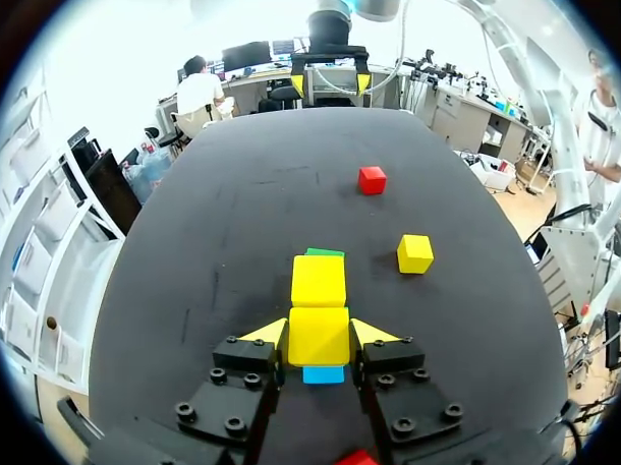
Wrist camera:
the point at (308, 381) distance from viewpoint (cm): 12.9
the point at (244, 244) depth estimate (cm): 25.5
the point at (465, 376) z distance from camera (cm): 13.1
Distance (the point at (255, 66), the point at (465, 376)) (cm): 292.3
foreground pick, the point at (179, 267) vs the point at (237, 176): point at (179, 267)
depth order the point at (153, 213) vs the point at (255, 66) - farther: point at (255, 66)
